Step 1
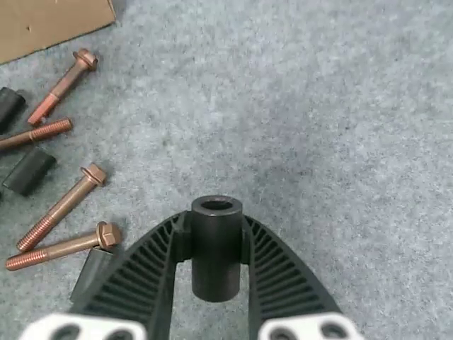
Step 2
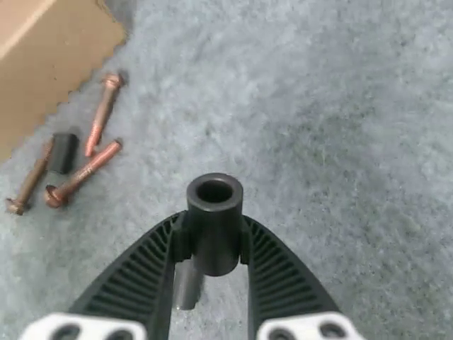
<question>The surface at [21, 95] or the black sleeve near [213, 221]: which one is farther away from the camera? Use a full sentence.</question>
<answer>Ranking the surface at [21, 95] and the black sleeve near [213, 221] by depth, the farther comes out as the surface at [21, 95].</answer>
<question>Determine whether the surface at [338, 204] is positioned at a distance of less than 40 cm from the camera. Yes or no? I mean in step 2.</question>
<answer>Yes</answer>
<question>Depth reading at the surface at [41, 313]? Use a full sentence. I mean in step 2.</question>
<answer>The surface at [41, 313] has a depth from the camera of 24.9 cm.</answer>
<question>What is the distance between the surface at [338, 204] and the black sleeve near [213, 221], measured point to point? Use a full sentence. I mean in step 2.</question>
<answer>Measured in 3D, the distance from the surface at [338, 204] to the black sleeve near [213, 221] is 11.9 cm.</answer>
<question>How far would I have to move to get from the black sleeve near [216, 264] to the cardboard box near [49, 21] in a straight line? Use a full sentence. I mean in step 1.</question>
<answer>Taking depth into account, the black sleeve near [216, 264] and the cardboard box near [49, 21] are 24.8 cm apart.</answer>
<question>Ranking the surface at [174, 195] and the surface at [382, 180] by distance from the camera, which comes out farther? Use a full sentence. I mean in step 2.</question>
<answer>Between the surface at [174, 195] and the surface at [382, 180], the object deeper in the scene is the surface at [174, 195].</answer>
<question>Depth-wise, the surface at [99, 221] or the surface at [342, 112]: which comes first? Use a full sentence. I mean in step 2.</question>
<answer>Looking at the surface at [99, 221] and the surface at [342, 112], what sits nearer the lens is the surface at [342, 112].</answer>
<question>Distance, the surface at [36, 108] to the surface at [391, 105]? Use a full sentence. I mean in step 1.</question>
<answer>A string stretched from the surface at [36, 108] to the surface at [391, 105] would measure 28.8 cm.</answer>
